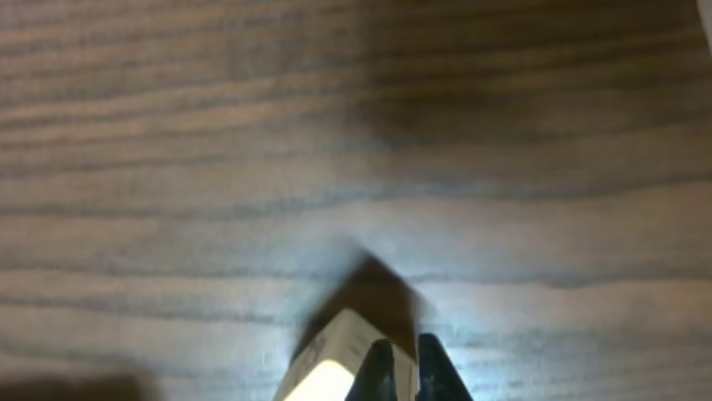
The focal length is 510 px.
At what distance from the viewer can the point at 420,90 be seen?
13.6cm

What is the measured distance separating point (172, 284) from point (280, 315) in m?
0.03

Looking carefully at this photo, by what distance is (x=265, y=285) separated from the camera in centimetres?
15.4

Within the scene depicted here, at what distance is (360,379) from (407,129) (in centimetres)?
7.8

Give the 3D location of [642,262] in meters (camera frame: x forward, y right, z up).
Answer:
(0.137, 0.081, -0.017)

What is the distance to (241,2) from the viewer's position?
13.8 centimetres

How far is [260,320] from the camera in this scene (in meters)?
0.16

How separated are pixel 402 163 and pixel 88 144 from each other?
0.09m

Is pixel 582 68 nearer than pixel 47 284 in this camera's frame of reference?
Yes

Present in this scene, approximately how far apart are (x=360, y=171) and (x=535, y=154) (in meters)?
0.05

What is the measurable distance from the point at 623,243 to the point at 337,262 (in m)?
0.08

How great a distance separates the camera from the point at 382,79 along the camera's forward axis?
0.14 m

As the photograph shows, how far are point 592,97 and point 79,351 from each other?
0.17 m

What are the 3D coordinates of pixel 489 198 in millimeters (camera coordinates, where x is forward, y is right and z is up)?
(139, 37, 1)

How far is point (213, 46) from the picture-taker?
14.1 cm

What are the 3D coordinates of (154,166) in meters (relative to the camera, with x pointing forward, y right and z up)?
(0.151, -0.058, 0.010)

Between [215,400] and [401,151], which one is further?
[215,400]

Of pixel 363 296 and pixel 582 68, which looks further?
pixel 363 296

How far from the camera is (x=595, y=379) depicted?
0.15 meters

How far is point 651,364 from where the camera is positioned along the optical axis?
0.468 feet

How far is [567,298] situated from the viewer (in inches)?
5.60
